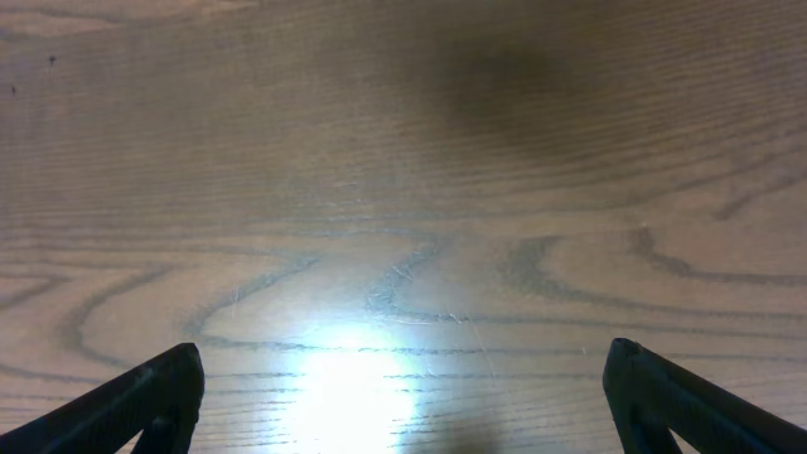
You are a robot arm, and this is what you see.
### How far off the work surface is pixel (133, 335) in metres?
It's 0.000 meters up.

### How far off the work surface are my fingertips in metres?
The tips are 0.179 meters up.

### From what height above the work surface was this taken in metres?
It's 0.273 meters up.

